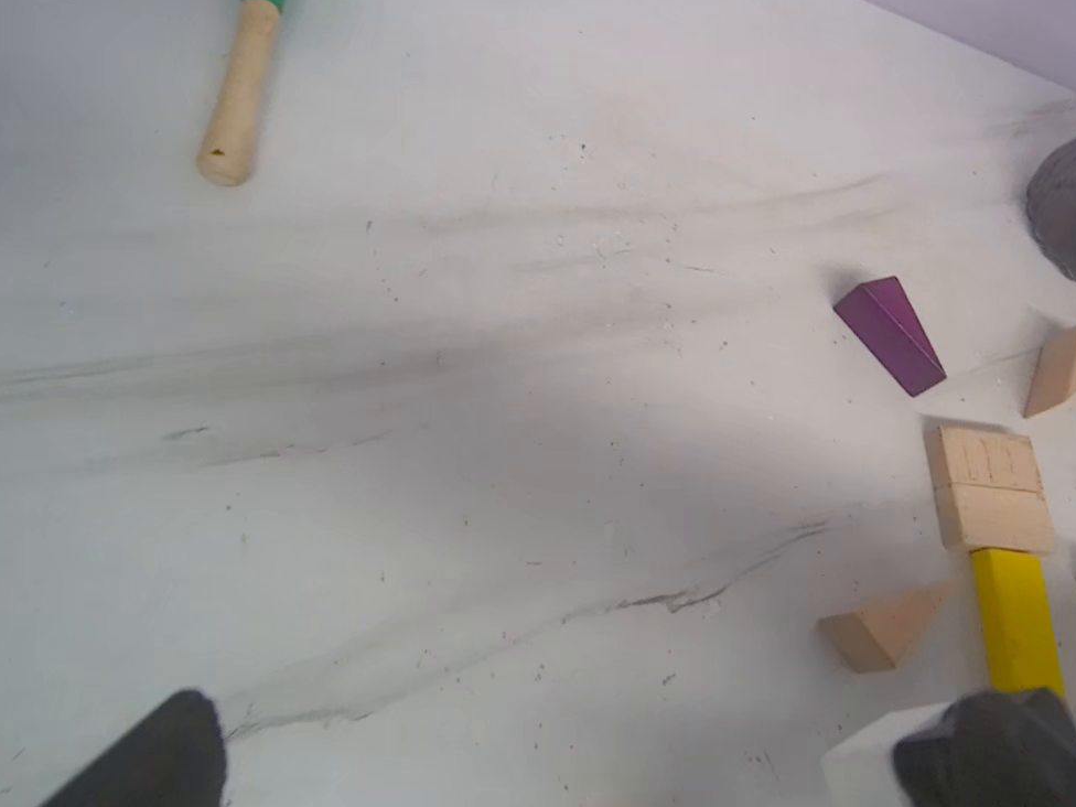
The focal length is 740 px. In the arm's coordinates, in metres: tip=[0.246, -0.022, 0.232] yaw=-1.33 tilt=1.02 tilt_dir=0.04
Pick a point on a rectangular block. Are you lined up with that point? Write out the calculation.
Rectangular block: at (1005, 573)
Going straight down, the gripper lands at: (421, 757)
Error right in the picture ≈ 0.270 m
Error up in the picture ≈ 0.072 m
Picture right, in the arm's axes = (cos(yaw), sin(yaw)) = (cos(-1.33), sin(-1.33)) = (0.238, -0.971)
Picture up, in the arm's axes = (-sin(yaw), cos(yaw)) = (0.971, 0.238)
Move = error right × picture right + error up × picture up = 0.270 × (0.238, -0.971) + 0.072 × (0.971, 0.238) = (0.134, -0.245) m
Target = tip + move = (0.246, -0.022) + (0.134, -0.245) = (0.380, -0.267) m
Length of the move = √(0.134² + (-0.245)²) = 0.279 m
Lined up (within 0.02 m)? 0.279 ≥ 0.02, so no
